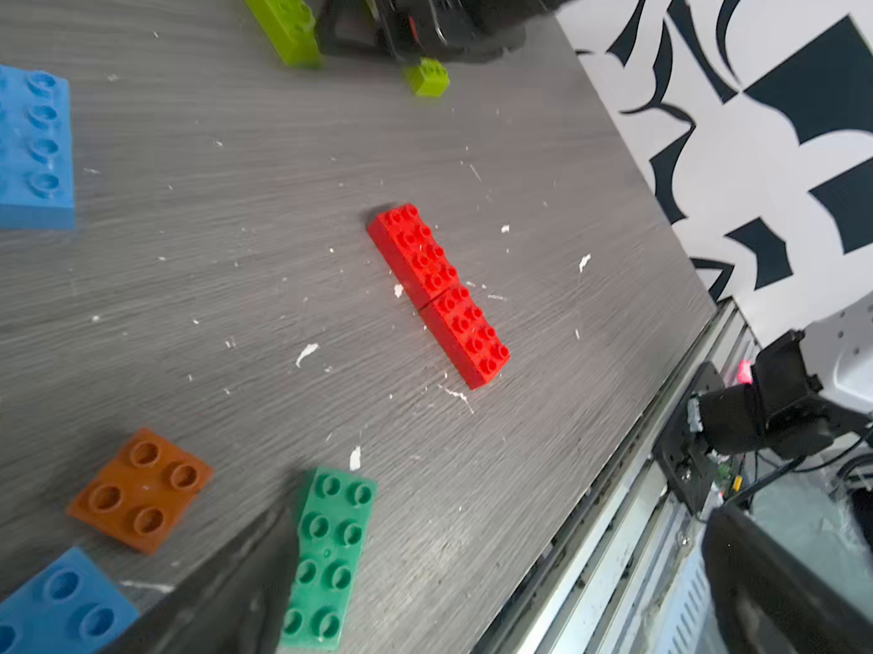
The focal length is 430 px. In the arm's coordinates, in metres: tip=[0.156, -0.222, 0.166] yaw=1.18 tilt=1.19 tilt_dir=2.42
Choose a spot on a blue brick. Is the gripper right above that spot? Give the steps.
Blue brick: pixel (27, 626)
Going straight down, the gripper lands at: (278, 570)
Gap right in the image ≈ -0.075 m
Gap up in the image ≈ -0.018 m
Image right, in the arm's axes = (cos(yaw), sin(yaw)) = (cos(1.18), sin(1.18)) = (0.381, 0.925)
Image up, in the arm's axes = (-sin(yaw), cos(yaw)) = (-0.925, 0.381)
Move = gap right × image right + gap up × image up = -0.075 × (0.381, 0.925) + (-0.018) × (-0.925, 0.381) = (-0.012, -0.076) m
New position = tip + move = (0.156, -0.222) + (-0.012, -0.076) = (0.144, -0.298) m
Length of the move = √((-0.012)² + (-0.076)²) = 0.077 m
Lined up (within 0.02 m)? 0.077 ≥ 0.02, so no
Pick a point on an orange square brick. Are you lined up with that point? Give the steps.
Orange square brick: pixel (141, 490)
Going straight down, the gripper lands at: (278, 570)
Gap right in the image ≈ -0.061 m
Gap up in the image ≈ 0.020 m
Image right, in the arm's axes = (cos(yaw), sin(yaw)) = (cos(1.18), sin(1.18)) = (0.381, 0.925)
Image up, in the arm's axes = (-sin(yaw), cos(yaw)) = (-0.925, 0.381)
Move = gap right × image right + gap up × image up = -0.061 × (0.381, 0.925) + 0.020 × (-0.925, 0.381) = (-0.042, -0.049) m
New position = tip + move = (0.156, -0.222) + (-0.042, -0.049) = (0.114, -0.271) m
Length of the move = √((-0.042)² + (-0.049)²) = 0.065 m
Lined up (within 0.02 m)? 0.065 ≥ 0.02, so no
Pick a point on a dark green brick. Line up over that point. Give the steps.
Dark green brick: pixel (329, 560)
Going straight down, the gripper lands at: (278, 570)
Gap right in the image ≈ 0.015 m
Gap up in the image ≈ 0.003 m
Image right, in the arm's axes = (cos(yaw), sin(yaw)) = (cos(1.18), sin(1.18)) = (0.381, 0.925)
Image up, in the arm's axes = (-sin(yaw), cos(yaw)) = (-0.925, 0.381)
Move = gap right × image right + gap up × image up = 0.015 × (0.381, 0.925) + 0.003 × (-0.925, 0.381) = (0.003, 0.015) m
New position = tip + move = (0.156, -0.222) + (0.003, 0.015) = (0.159, -0.207) m
Length of the move = √(0.003² + 0.015²) = 0.015 m
Lined up before moving (within 0.02 m)? 0.015 < 0.02, so yes
